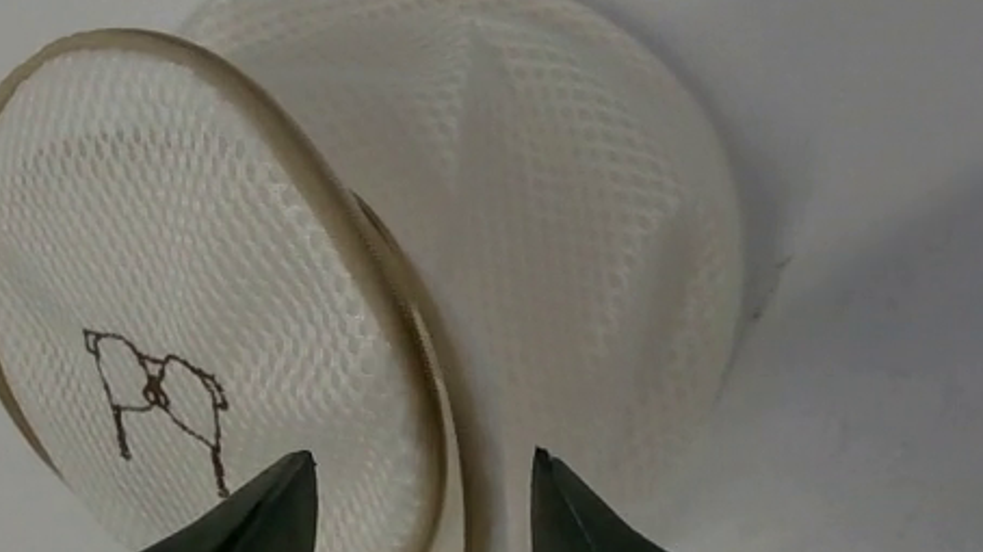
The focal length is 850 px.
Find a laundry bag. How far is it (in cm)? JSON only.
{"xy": [338, 297], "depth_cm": 17.2}
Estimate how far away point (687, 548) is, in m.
0.226
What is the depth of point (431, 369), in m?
0.173
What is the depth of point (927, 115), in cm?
20.2
